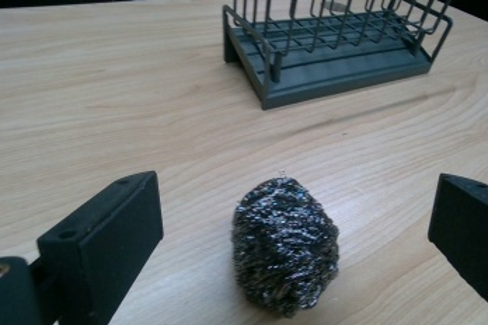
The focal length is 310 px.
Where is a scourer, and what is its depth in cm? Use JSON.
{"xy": [285, 245], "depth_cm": 13.1}
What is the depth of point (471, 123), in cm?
30.4
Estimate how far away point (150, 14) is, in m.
0.401
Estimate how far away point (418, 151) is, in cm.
26.3
